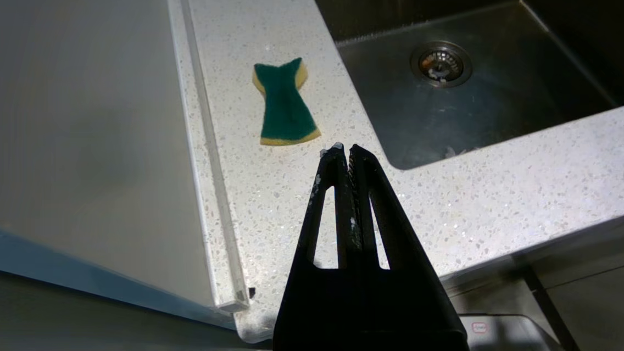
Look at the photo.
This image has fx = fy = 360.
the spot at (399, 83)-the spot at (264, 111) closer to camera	The spot at (264, 111)
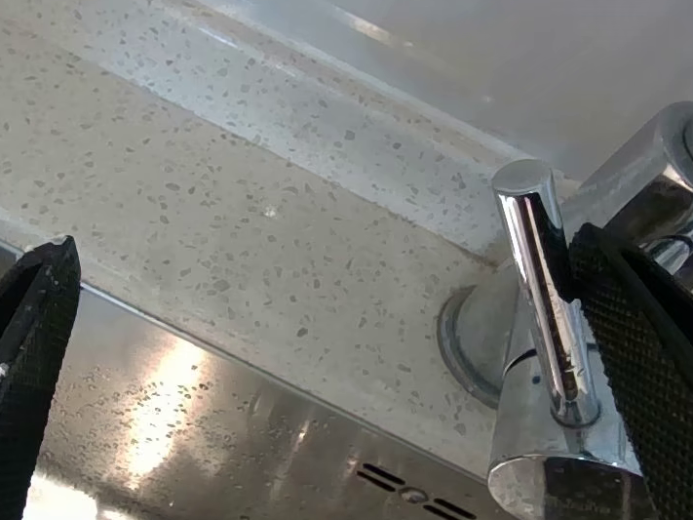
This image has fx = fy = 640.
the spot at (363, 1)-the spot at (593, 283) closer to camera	The spot at (593, 283)
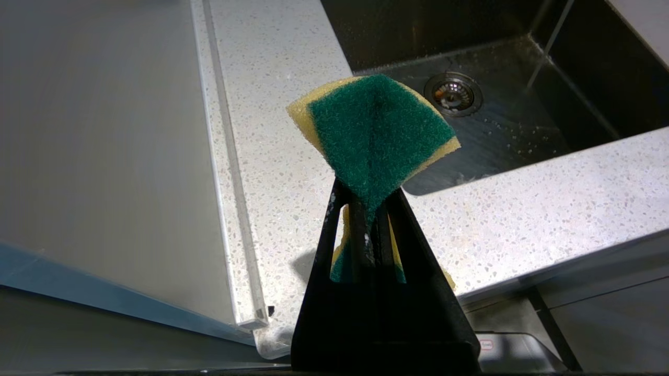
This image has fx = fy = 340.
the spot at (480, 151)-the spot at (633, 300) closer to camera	The spot at (480, 151)
